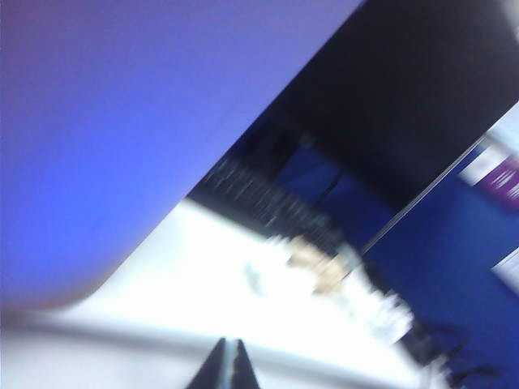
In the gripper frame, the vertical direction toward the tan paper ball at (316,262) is down.
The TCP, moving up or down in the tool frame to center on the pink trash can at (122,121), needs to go 3cm up.
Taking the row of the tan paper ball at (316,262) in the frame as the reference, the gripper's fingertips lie below it.
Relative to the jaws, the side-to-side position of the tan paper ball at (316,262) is 8cm right.
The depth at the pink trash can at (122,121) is 16cm.
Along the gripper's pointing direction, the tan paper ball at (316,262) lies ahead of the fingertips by 35cm.
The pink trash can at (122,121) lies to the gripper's left.
